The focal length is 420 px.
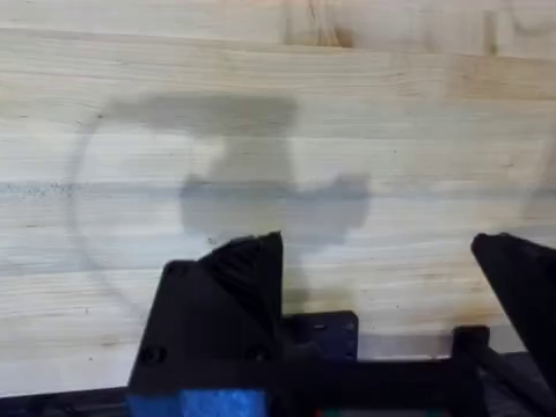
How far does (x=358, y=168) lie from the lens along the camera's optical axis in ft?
1.500

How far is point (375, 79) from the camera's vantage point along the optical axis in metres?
0.444

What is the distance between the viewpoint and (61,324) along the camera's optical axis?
0.433 metres

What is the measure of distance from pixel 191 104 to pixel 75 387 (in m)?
0.320

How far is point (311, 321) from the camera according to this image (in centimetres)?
47.1

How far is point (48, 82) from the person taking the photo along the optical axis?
394mm

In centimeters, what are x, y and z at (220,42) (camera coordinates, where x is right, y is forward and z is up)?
(-5.6, 41.2, 16.1)

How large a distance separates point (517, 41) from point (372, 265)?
295 millimetres

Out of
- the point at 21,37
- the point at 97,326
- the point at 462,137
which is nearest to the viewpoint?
the point at 21,37

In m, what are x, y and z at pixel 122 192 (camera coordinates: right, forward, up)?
(-0.155, 0.421, 0.016)

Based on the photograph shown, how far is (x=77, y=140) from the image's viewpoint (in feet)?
1.332

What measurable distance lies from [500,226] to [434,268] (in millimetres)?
94

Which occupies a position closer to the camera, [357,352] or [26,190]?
[26,190]

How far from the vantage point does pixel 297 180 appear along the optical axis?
44.8cm

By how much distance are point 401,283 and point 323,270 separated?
9.6 centimetres

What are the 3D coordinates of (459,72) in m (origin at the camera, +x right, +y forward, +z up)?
(0.197, 0.458, 0.148)

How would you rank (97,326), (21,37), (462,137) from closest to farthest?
(21,37)
(97,326)
(462,137)

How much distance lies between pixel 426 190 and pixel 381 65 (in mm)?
146

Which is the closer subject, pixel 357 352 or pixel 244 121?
pixel 244 121

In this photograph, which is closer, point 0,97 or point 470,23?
point 0,97

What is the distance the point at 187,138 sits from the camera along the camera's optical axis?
16.64 inches

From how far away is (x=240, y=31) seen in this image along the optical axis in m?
0.413

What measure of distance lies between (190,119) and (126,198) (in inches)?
3.98
